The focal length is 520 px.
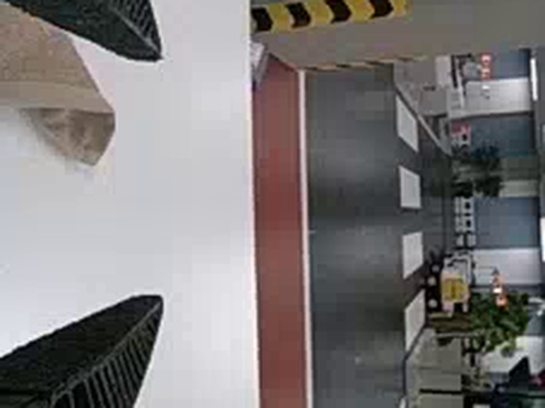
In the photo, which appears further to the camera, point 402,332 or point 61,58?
point 402,332

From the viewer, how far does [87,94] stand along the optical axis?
39.3 centimetres

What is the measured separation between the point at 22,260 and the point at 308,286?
2966 mm

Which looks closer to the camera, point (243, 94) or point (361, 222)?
point (243, 94)

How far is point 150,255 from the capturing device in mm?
507

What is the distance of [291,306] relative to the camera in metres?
3.011

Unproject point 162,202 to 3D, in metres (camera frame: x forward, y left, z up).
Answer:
(0.528, 0.103, 0.002)

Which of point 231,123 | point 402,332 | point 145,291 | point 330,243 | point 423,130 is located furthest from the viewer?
point 423,130

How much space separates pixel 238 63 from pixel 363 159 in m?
4.285

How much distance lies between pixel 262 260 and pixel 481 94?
10849mm

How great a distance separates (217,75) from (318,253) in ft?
9.575

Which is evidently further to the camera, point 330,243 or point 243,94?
point 330,243

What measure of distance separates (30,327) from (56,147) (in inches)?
5.06

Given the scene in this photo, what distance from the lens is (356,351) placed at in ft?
14.185

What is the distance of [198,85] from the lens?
0.590 meters

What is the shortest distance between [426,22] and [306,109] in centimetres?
117.3

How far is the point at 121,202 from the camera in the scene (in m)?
0.477

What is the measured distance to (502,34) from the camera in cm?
244.4

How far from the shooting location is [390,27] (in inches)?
94.94

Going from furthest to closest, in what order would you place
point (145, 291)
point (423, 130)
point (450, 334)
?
point (423, 130)
point (450, 334)
point (145, 291)

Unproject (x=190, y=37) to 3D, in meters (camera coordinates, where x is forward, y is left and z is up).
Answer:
(0.581, 0.087, 0.182)

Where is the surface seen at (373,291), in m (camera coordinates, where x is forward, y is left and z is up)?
(4.997, -0.979, -0.846)

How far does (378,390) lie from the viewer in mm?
5029
